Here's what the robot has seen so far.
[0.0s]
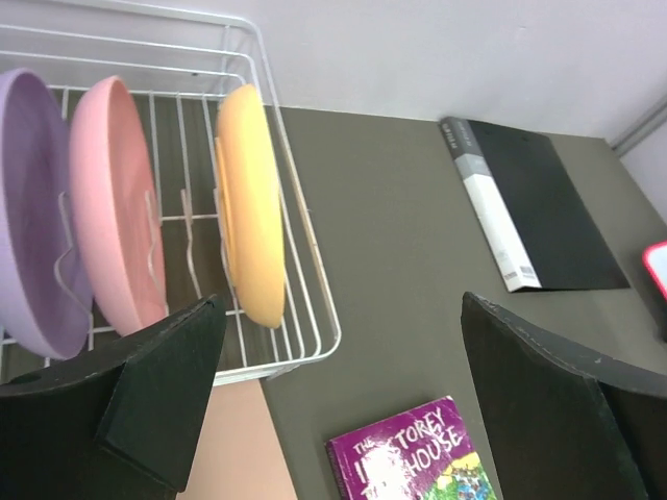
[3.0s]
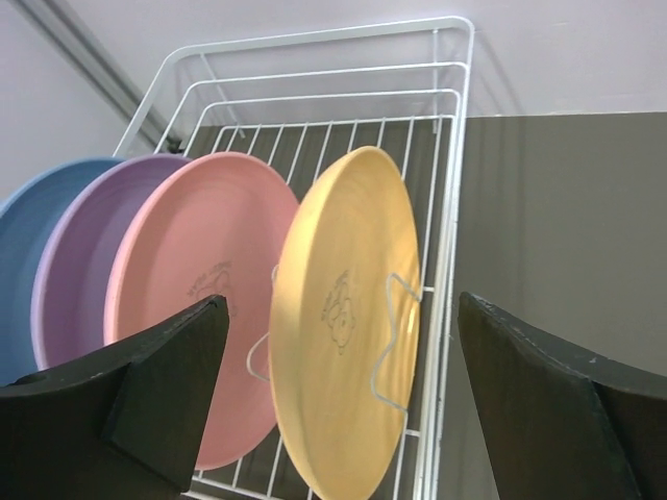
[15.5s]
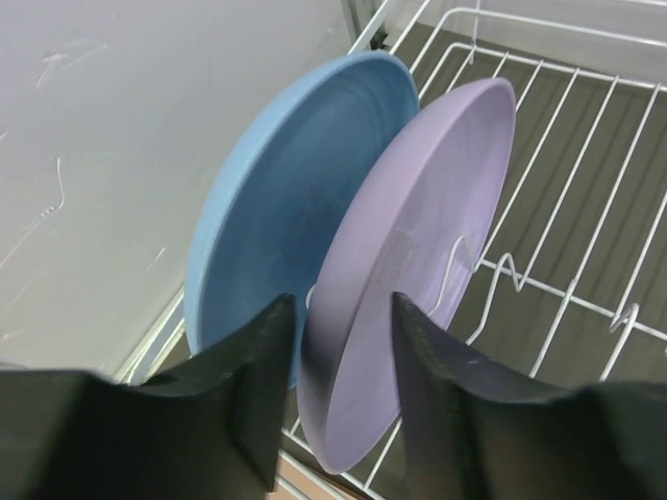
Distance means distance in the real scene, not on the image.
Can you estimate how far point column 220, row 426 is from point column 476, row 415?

roughly 3.7 cm

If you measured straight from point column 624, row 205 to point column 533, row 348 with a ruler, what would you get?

roughly 13.0 cm

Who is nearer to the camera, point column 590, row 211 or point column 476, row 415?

point column 476, row 415

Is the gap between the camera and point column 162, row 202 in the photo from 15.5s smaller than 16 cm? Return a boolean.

false

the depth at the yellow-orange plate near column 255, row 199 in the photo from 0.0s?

roughly 24.2 cm

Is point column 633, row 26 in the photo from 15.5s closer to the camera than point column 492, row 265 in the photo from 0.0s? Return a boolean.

true

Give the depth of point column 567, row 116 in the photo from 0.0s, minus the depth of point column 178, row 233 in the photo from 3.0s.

52.1 cm

